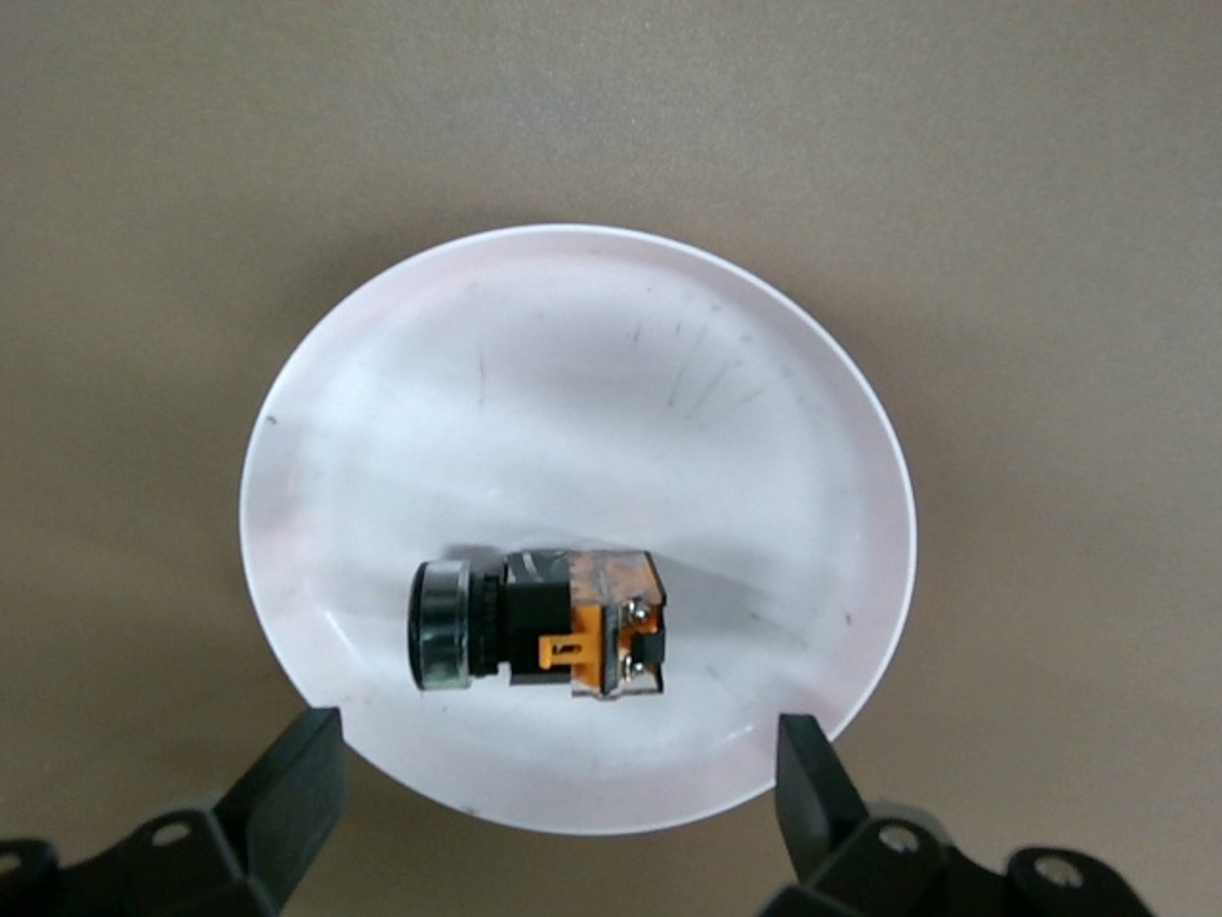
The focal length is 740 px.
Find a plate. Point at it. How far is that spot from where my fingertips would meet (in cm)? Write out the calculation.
Where the fingertips would meet: pixel (567, 731), depth ≈ 16.4 cm
Plate: pixel (531, 386), depth ≈ 20.5 cm
Ahead = object depth − fingertip depth = 20.5 − 16.4 = 4.1 cm
Right of the fingertips ≈ -1.2 cm
Down from the fingertips ≈ -8.1 cm
Total distance = √(ahead² + right² + down²) = √(4.1² + (-1.2)² + (-8.1)²) = 9.2 cm
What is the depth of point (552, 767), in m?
0.243
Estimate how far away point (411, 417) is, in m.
0.209
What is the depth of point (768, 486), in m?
0.211
